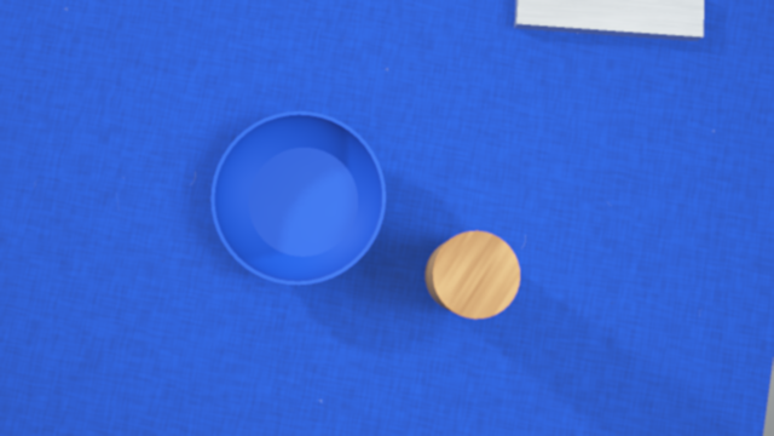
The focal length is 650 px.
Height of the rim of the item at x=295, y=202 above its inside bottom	2.1 centimetres
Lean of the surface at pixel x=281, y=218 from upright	90°
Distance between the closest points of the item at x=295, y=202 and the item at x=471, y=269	3.2 centimetres
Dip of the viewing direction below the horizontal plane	84°
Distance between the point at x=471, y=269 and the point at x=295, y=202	11.6 centimetres
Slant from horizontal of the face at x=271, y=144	47°
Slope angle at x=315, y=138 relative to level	46°
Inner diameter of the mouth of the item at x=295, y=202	9.1 centimetres
